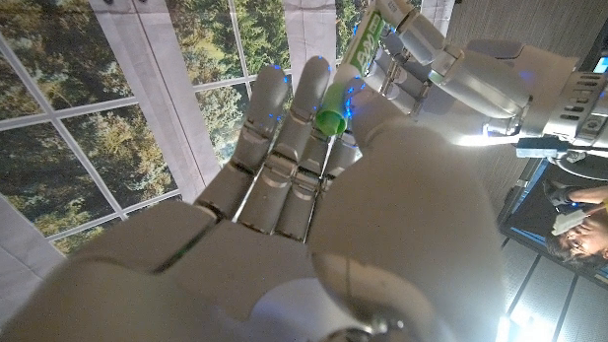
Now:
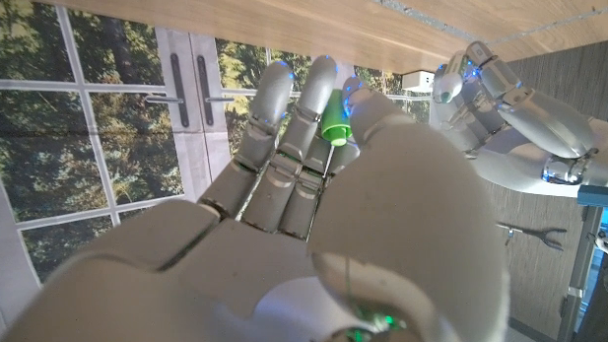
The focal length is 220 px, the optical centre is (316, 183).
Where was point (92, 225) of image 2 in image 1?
[33, 134]
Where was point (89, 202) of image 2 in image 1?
[16, 107]
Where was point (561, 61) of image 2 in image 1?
out of view
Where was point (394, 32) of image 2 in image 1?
out of view
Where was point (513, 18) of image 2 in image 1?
out of view
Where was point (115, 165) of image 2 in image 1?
[30, 58]
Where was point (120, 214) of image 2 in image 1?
[63, 121]
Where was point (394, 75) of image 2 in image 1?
out of view
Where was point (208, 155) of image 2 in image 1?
[151, 46]
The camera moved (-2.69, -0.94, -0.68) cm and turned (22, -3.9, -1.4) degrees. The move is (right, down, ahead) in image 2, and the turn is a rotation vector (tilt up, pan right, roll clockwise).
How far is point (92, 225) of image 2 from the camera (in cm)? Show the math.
Same point in image 1: (33, 134)
Lens distortion: small
Without the rotation = (33, 134) rotated by (-22, 3.9, 1.4) degrees = (73, 214)
Disparity in x = 73 - 92 = -19 px
Pixels from centre = 73 - 316 = -243 px
Depth = (focal length * move right - pixels from centre * move ahead) / disparity = (220 * (-2.69) - (-243) * (-0.68)) / (-19) = (-591.8 - 165.24) / (-19) = -757.04 / (-19) = 39.8 cm
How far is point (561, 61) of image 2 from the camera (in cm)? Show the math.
Same point in image 1: out of view, so can't triangulate
Depth by eye ~ 125.7 cm
